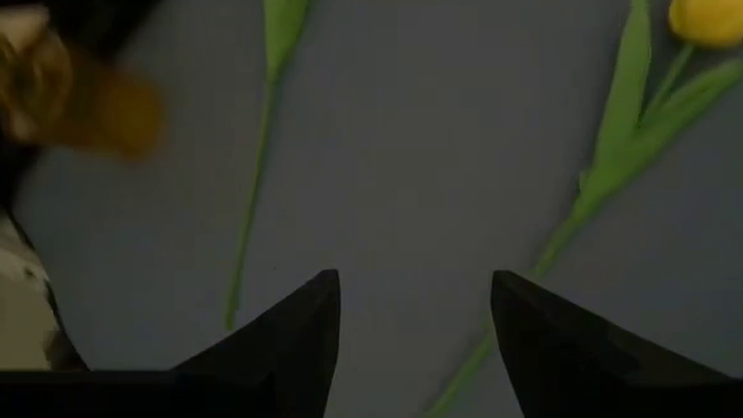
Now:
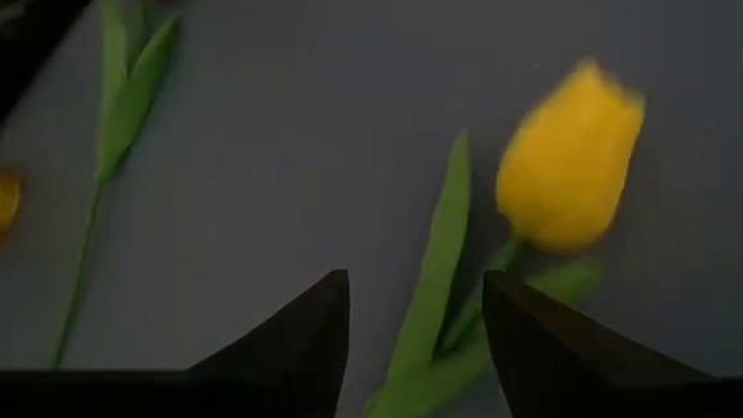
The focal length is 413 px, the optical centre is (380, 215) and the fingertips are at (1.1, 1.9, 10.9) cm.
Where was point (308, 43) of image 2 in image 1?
out of view
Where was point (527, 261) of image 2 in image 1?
[697, 61]
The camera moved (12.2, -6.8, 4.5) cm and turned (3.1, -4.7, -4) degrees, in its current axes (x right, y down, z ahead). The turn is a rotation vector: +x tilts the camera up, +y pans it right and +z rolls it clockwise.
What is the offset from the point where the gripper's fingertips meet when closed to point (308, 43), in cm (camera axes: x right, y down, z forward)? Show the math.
Same point in image 1: out of view, so can't triangulate
Depth ~ 19.4 cm
Right of the camera = (x - centre x) * depth / focal length = (308 - 380) * 19.4 / 413 = -3.4 cm
Down from the camera = (y - centre y) * depth / focal length = (43 - 215) * 19.4 / 413 = -8.1 cm
From the fingertips = (right, down, depth) - fingertips = (-3.4, -8.1, 19.4) - (1.1, 1.9, 10.9) = (-4.5, -10.0, 8.5) cm
Between the fingers? no
